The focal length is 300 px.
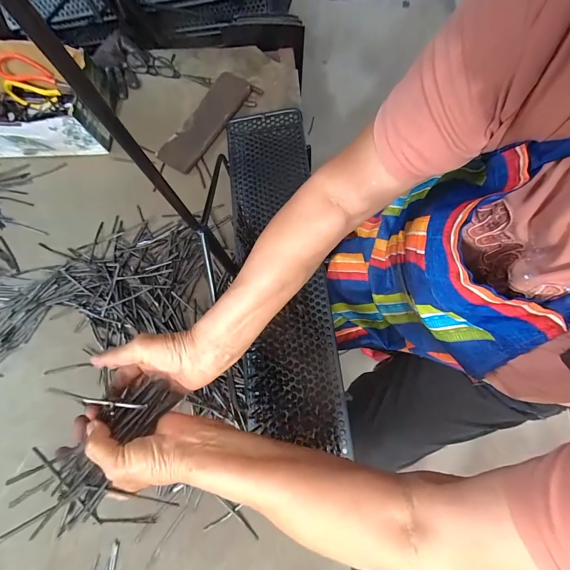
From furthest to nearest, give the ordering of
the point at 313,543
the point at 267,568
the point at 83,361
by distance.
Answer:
1. the point at 83,361
2. the point at 267,568
3. the point at 313,543

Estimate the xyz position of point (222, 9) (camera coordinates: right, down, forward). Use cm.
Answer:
(-14.6, -64.4, 69.0)

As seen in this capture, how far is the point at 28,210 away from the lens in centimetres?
63.0

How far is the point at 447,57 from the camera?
18.3 centimetres

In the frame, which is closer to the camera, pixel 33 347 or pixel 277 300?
pixel 277 300

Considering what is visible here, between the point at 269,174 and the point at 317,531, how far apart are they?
19.62 inches

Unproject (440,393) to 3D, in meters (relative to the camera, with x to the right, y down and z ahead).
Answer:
(0.244, 0.170, 0.464)

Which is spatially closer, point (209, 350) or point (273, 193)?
point (209, 350)

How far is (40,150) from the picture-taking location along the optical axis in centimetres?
63.6

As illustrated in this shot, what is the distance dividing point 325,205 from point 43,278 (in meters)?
0.584

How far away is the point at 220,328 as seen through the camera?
30.9 centimetres

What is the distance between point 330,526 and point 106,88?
0.863 meters

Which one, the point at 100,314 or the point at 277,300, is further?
the point at 100,314

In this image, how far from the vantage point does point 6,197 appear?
2.091 feet

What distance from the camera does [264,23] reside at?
0.662 m

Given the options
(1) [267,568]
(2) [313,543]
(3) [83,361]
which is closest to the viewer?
(2) [313,543]

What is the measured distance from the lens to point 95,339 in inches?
21.29

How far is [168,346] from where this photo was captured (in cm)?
30.5

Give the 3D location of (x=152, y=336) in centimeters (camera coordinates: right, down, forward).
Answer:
(-13.9, 5.4, 31.0)

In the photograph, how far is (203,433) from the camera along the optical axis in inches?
11.78

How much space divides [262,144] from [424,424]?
1.807ft

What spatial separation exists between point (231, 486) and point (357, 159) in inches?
12.68

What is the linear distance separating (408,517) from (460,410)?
0.276 metres
